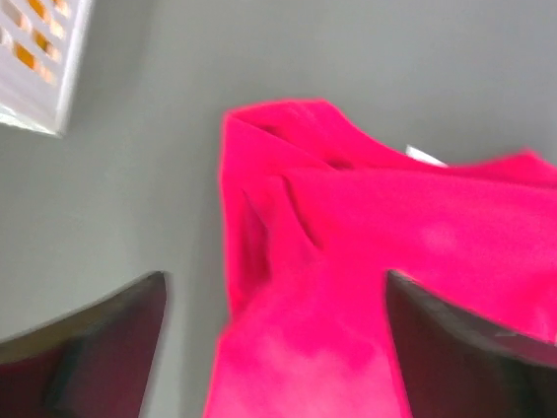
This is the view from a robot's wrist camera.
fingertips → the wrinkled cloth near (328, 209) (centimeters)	7.9
